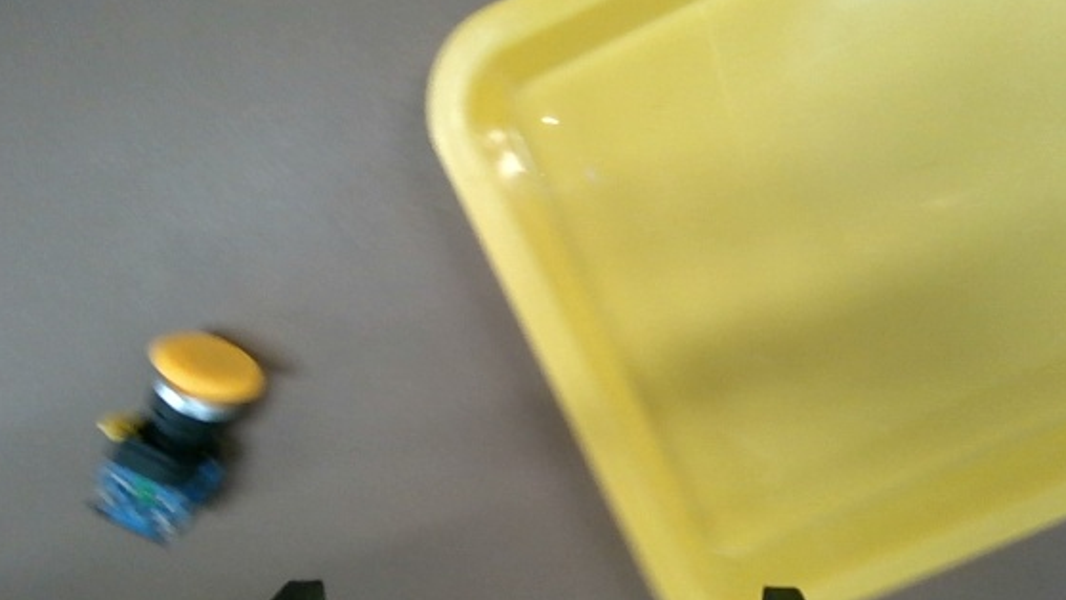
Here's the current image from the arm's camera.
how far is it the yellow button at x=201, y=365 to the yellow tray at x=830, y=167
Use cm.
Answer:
25.6
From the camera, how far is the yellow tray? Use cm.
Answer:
28.9
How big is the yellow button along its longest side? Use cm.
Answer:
4.6
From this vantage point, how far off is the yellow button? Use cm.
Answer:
28.4
